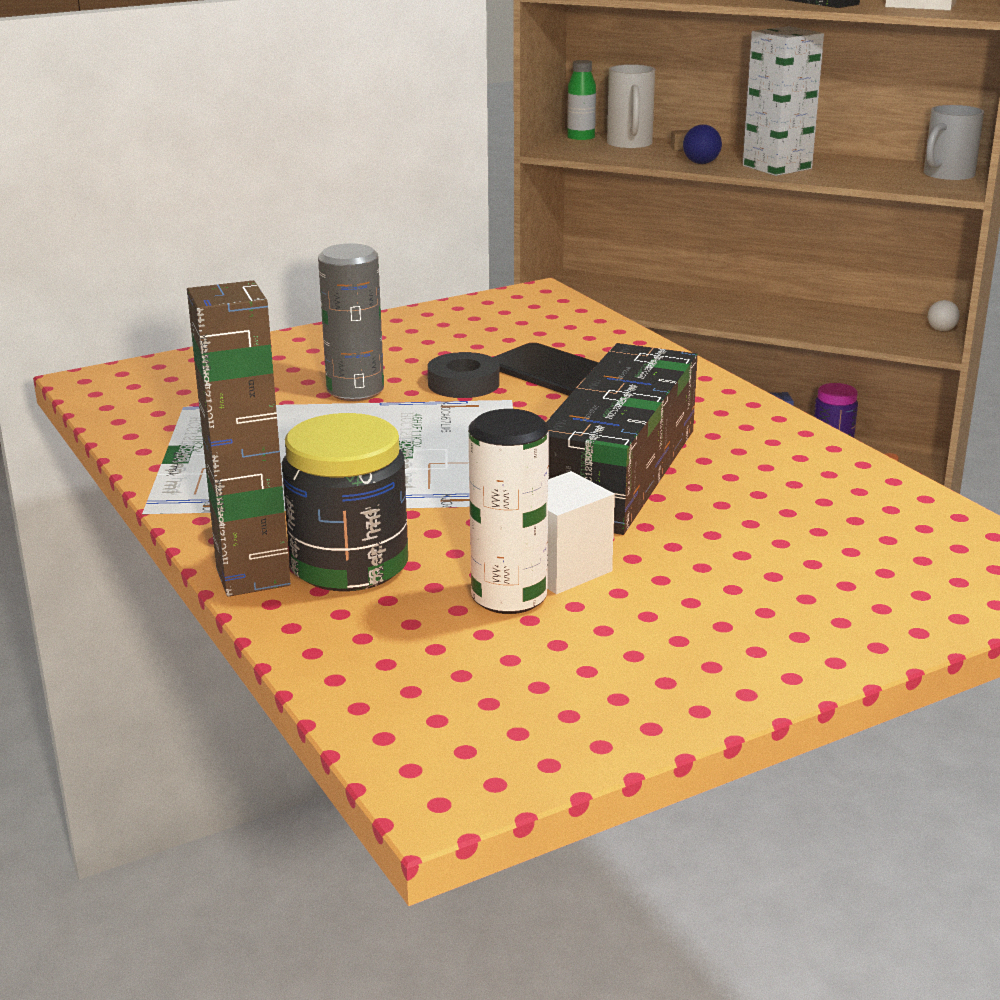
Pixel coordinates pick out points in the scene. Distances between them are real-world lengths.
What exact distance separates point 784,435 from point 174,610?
83.0 centimetres

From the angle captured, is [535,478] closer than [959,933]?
Yes

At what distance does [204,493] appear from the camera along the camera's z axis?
119.1 centimetres

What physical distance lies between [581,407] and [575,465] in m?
0.064

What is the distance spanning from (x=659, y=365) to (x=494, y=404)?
0.588 feet

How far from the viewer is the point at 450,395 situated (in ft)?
4.468

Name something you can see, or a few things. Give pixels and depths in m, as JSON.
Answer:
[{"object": "block", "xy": [578, 531], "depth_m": 1.038}]

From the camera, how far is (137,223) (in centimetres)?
157.6

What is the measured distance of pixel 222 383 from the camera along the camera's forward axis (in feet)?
3.205

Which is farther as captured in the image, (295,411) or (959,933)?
(959,933)

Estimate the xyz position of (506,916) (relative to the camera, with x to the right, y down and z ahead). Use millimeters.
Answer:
(8, 504, 1808)

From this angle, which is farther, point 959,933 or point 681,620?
point 959,933

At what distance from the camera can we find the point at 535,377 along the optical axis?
4.544 feet

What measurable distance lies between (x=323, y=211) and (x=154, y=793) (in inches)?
29.88

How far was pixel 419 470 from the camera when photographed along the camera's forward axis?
1.226 metres

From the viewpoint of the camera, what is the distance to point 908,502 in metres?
1.170

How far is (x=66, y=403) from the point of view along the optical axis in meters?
1.356

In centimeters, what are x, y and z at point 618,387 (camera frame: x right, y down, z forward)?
(9.5, -9.0, 119.2)
